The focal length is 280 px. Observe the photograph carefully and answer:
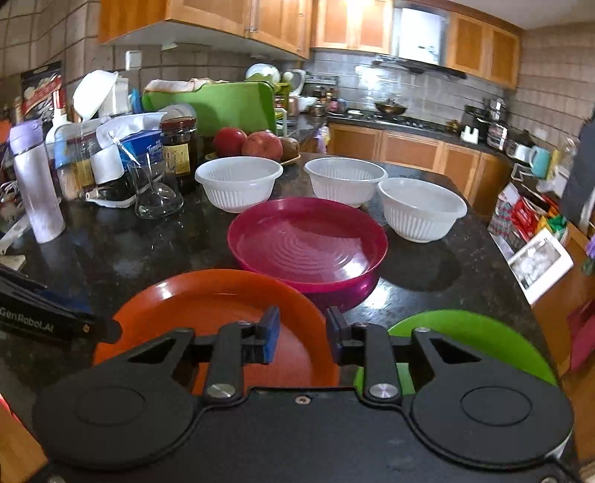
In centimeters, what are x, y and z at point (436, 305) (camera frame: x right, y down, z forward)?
(13.6, 6.3, 25.9)

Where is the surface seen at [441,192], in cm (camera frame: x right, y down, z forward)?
(20.5, -7.7, 37.4)

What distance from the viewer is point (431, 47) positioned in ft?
6.425

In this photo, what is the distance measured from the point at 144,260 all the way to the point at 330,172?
0.318 m

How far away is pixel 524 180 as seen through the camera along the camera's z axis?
1.562 metres

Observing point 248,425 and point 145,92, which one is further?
point 145,92

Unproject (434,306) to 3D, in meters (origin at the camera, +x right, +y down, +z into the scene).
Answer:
(0.132, 0.063, 0.257)

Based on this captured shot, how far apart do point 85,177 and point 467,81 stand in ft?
10.783

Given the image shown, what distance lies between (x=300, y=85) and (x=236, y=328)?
2848 mm

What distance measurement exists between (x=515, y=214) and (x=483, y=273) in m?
2.002

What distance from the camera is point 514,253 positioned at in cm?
166.6

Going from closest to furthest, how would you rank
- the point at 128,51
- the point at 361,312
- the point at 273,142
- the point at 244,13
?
1. the point at 361,312
2. the point at 273,142
3. the point at 128,51
4. the point at 244,13

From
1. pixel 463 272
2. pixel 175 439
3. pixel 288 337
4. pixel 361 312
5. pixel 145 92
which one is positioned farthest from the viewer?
pixel 145 92

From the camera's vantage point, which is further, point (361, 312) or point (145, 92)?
point (145, 92)

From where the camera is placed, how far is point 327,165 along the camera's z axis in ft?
1.487

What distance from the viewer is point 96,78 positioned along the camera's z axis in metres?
0.363

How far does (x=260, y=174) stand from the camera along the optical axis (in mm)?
430

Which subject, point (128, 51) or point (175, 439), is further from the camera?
point (128, 51)

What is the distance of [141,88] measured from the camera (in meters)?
0.894

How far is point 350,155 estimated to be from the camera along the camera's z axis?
8.202 ft

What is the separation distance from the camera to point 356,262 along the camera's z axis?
1.017ft

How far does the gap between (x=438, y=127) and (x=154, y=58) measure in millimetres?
2655

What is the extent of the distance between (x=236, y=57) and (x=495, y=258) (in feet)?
6.507
